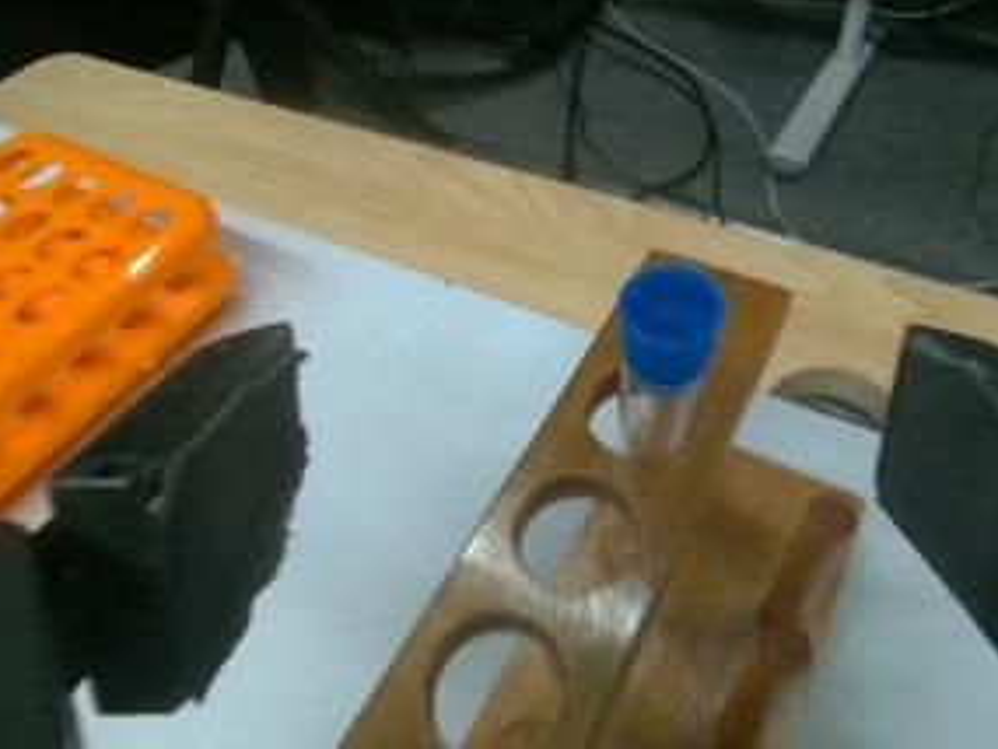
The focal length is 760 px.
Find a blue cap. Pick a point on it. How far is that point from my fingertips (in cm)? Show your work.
Where the fingertips would meet: at (573, 372), depth ~ 11.2 cm
Blue cap: at (670, 302), depth ~ 12.1 cm
Ahead = object depth - fingertip depth = 12.1 - 11.2 = 0.9 cm
Right of the fingertips ~ 1.6 cm
Down from the fingertips ~ -1.0 cm
Straight-line distance = sqrt(ahead**2 + right**2 + down**2) = sqrt(0.9**2 + 1.6**2 + (-1.0)**2) = 2.1 cm
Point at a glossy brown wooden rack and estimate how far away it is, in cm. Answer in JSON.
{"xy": [740, 565], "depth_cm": 20.2}
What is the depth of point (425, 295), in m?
0.302
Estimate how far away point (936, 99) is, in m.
1.415
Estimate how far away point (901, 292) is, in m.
0.307
